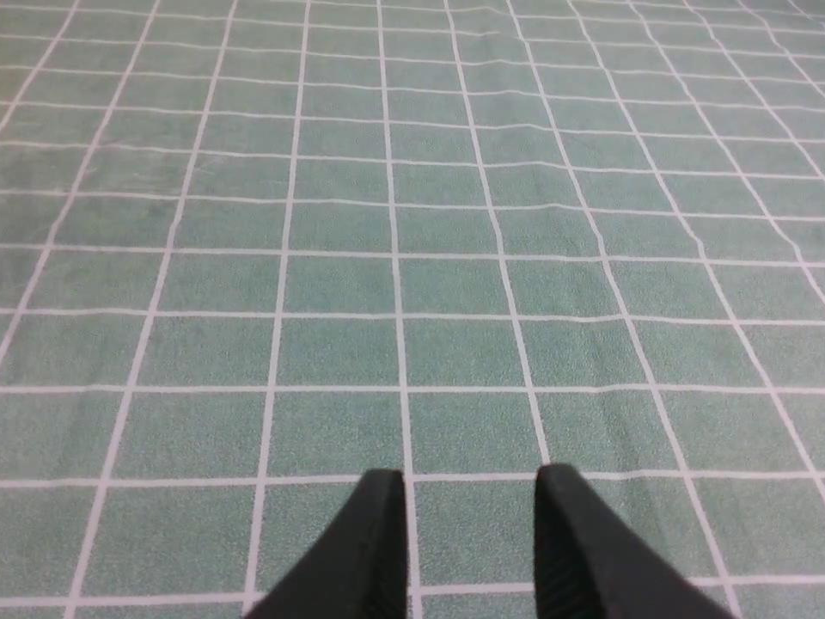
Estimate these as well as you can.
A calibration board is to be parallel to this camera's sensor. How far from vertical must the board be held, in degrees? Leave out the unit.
42
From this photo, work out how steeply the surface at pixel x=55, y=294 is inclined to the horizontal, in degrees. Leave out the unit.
0
